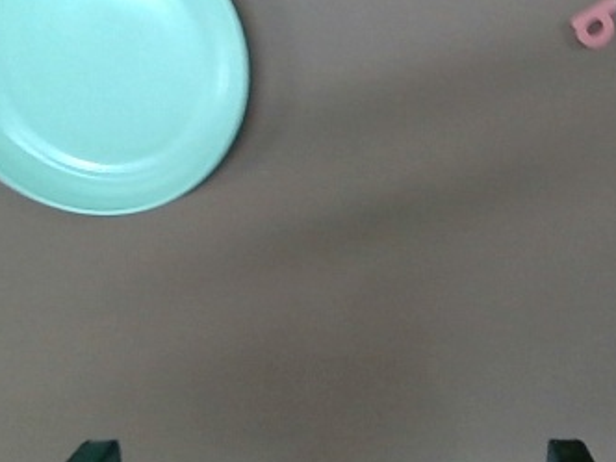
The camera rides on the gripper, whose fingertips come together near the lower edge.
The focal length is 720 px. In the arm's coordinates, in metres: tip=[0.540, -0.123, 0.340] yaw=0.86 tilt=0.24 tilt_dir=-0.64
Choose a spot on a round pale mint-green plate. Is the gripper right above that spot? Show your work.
Round pale mint-green plate: at (86, 56)
Spot straight below the gripper: (357, 111)
Offset right in the picture ≈ -0.175 m
Offset up in the picture ≈ 0.044 m
Picture right, in the arm's axes = (cos(yaw), sin(yaw)) = (cos(0.86), sin(0.86)) = (0.652, 0.758)
Picture up, in the arm's axes = (-sin(yaw), cos(yaw)) = (-0.758, 0.652)
Move = offset right * picture right + offset up * picture up = -0.175 * (0.652, 0.758) + 0.044 * (-0.758, 0.652) = (-0.147, -0.104) m
Goal = tip + move = (0.540, -0.123) + (-0.147, -0.104) = (0.393, -0.227) m
Distance to move = sqrt((-0.147)^2 + (-0.104)^2) = 0.180 m
Lined up (within 0.02 m)? 0.180 >= 0.02, so no
